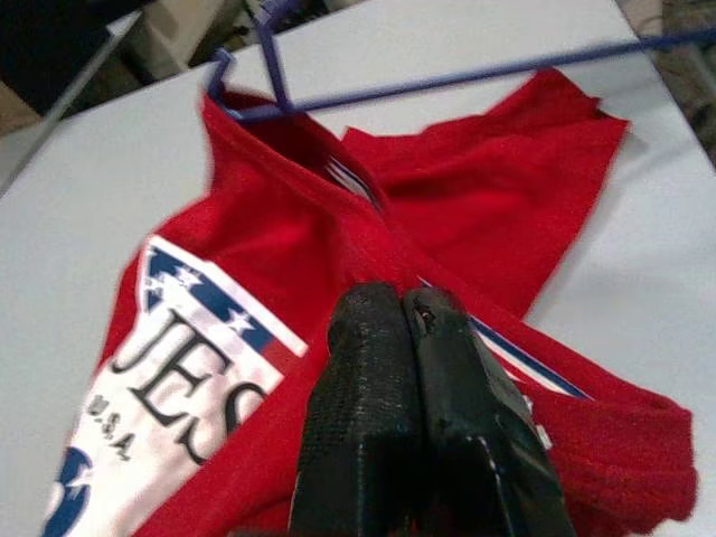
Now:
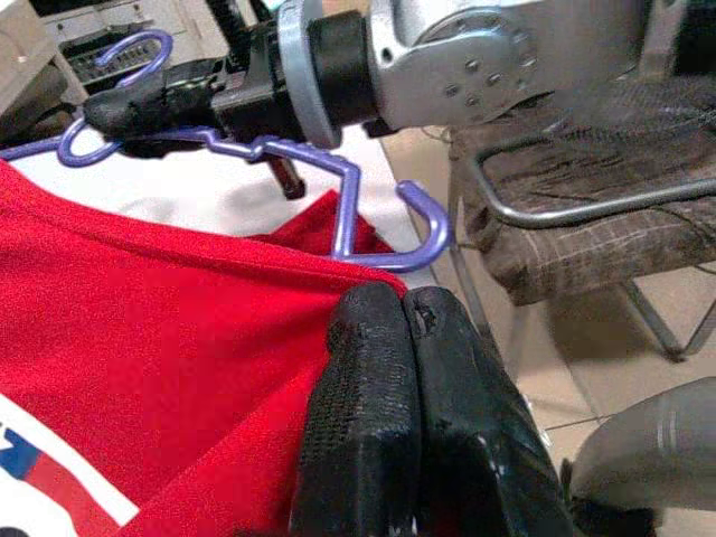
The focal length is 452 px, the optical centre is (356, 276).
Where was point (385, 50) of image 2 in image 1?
out of view
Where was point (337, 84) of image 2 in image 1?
out of view
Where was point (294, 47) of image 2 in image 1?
out of view
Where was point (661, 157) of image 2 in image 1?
out of view
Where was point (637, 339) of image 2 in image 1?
out of view
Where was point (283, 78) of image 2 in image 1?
out of view
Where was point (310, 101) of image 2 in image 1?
out of view
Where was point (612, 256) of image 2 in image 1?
out of view
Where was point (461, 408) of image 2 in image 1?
on the gripper
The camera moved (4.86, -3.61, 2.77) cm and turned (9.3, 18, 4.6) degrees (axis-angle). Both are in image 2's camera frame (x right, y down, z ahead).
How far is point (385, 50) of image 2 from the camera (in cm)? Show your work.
In image 1: out of view, so can't triangulate
Estimated depth ≈ 17.6 cm
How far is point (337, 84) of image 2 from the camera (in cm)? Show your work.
In image 1: out of view, so can't triangulate
Estimated depth ≈ 18.6 cm
